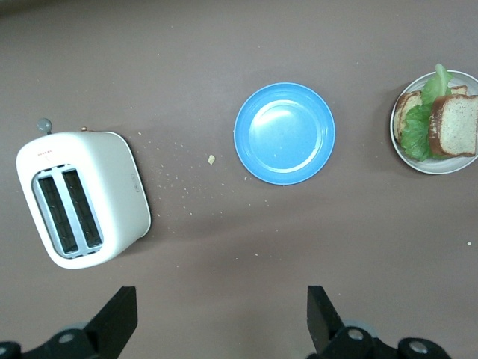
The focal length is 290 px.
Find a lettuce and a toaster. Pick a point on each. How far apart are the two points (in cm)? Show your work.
Lettuce: at (414, 141), depth ≈ 53.2 cm
Toaster: at (84, 191), depth ≈ 47.0 cm
Difference in the image plane ≈ 58.4 cm
Depth difference = 53.2 − 47.0 = 6.2 cm
Distance = √(difference in the image plane² + depth difference²) = √(58.4² + 6.2²) = 58.7 cm
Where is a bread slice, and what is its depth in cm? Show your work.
Pixel: (453, 119)
Opposite edges: (453, 95), (453, 156)
Apparent size = 156 − 95 = 61 px
Physical size ≈ 9.9 cm
Distance from the camera = focal length × physical size ÷ apparent size = 290 × 9.9 ÷ 61 = 47.1 cm
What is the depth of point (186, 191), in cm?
61.5
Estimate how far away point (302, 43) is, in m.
0.57
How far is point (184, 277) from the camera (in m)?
0.64
